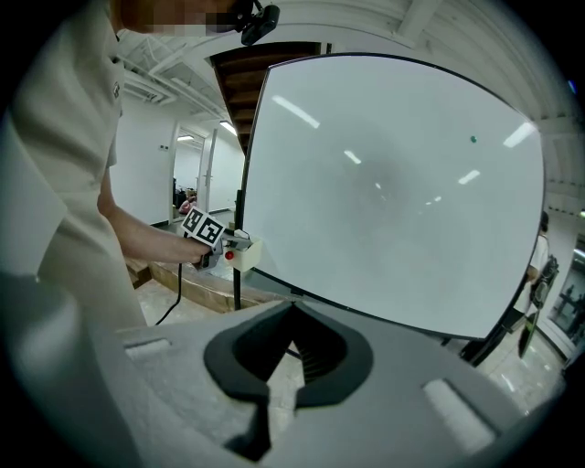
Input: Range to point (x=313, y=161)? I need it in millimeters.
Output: I'd estimate 387 millimeters.
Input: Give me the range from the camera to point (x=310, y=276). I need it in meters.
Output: I'd estimate 0.460 meters.
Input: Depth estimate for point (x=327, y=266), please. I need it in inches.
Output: Point (x=327, y=266) sits about 16.8 inches away.
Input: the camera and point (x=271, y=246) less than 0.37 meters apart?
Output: No
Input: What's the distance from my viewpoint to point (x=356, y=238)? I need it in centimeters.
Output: Looks like 37.4 centimeters.
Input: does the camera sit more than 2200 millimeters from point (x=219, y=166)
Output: Yes
